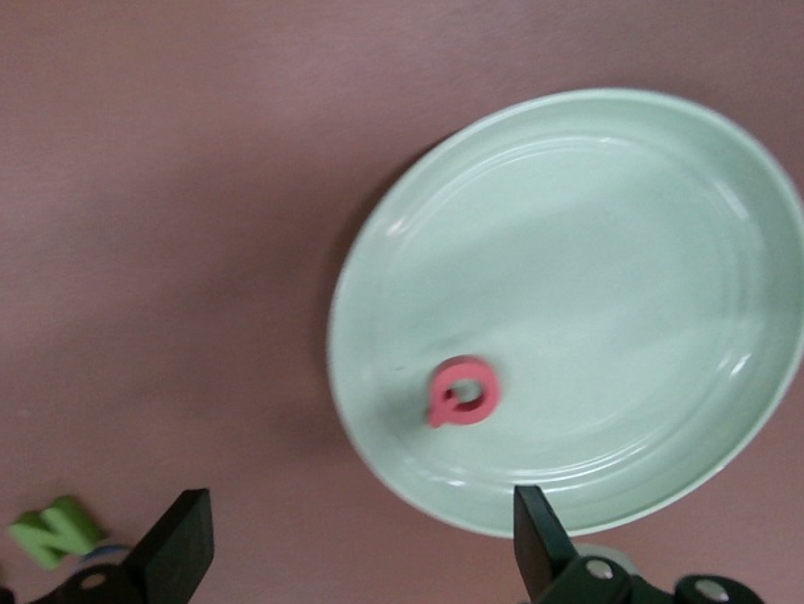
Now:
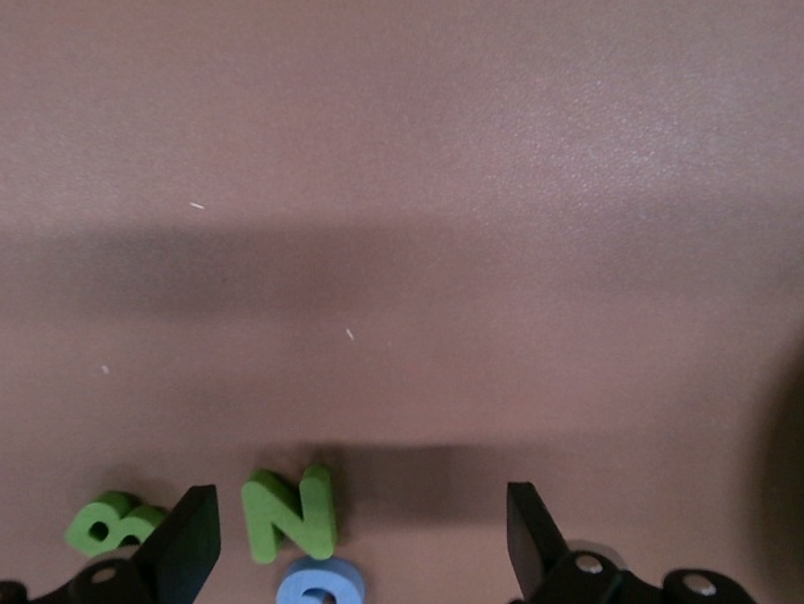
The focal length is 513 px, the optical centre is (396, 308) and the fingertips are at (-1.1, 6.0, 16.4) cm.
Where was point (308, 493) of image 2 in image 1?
[54, 518]
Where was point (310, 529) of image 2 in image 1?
[71, 538]
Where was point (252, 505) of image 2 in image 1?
[23, 538]
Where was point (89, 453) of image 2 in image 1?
out of view
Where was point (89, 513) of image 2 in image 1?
out of view
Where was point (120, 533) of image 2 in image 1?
out of view
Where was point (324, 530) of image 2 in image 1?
[79, 536]
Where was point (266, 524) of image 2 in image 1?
[39, 545]
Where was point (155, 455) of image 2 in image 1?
out of view
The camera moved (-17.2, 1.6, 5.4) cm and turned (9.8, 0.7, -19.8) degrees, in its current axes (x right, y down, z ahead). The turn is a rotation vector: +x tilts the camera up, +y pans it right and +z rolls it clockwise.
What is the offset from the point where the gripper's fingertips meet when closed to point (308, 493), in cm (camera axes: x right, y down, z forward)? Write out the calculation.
Match in image 1: (54, 518)
Lens distortion: small
Without the rotation = (54, 518) rotated by (-9.8, -0.7, 19.8) degrees = (-50, 484)
Shift in x = -50 − 308 = -358 px
Pixels from centre = -50 − 396 = -446 px
Depth = (focal length × move right − pixels from centre × move ahead) ÷ shift = (513 × (-17.2) − (-446) × 5.4) ÷ (-358) = (-8823.6 − (-2408.4)) ÷ (-358) = -6415.2 ÷ (-358) = 17.9 cm
Right of the camera = (x − centre x) × depth ÷ focal length = (308 − 396) × 17.9 ÷ 513 = -3.1 cm
Down from the camera = (y − centre y) × depth ÷ focal length = (493 − 308) × 17.9 ÷ 513 = 6.5 cm
Offset = (right, down, depth) − fingertips = (-3.1, 6.5, 17.9) − (-1.1, 6.0, 16.4) = (-2.0, 0.5, 1.5) cm
If I closed now, would that point be between the fingertips? maybe
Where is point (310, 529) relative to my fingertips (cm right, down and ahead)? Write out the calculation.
Match in image 1: (71, 538)
Lens distortion: small
Without the rotation = (71, 538) rotated by (-9.8, -0.7, 19.8) degrees = (-43, 512)
Shift in x = -43 − 310 = -353 px
Pixels from centre = -43 − 396 = -439 px
Depth = (focal length × move right − pixels from centre × move ahead) ÷ shift = (513 × (-17.2) − (-439) × 5.4) ÷ (-353) = (-8823.6 − (-2370.6)) ÷ (-353) = -6453 ÷ (-353) = 18.3 cm
Right of the camera = (x − centre x) × depth ÷ focal length = (310 − 396) × 18.3 ÷ 513 = -3.1 cm
Down from the camera = (y − centre y) × depth ÷ focal length = (529 − 308) × 18.3 ÷ 513 = 7.9 cm
Offset = (right, down, depth) − fingertips = (-3.1, 7.9, 18.3) − (-1.1, 6.0, 16.4) = (-2.0, 1.9, 1.9) cm
If I closed now, would that point be between the fingertips? no
